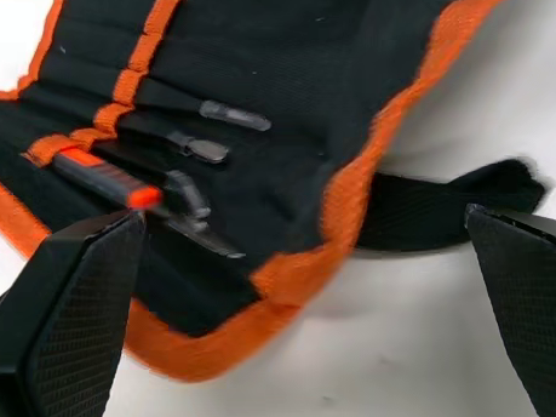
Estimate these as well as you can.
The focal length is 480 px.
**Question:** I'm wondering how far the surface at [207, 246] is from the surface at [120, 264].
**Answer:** 40 millimetres.

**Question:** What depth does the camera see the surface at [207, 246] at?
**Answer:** 125 millimetres.

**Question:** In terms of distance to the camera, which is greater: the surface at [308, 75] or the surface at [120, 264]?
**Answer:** The surface at [308, 75].

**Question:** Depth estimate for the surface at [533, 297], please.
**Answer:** 80 millimetres.

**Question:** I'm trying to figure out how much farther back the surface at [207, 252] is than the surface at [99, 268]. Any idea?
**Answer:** 49 millimetres.

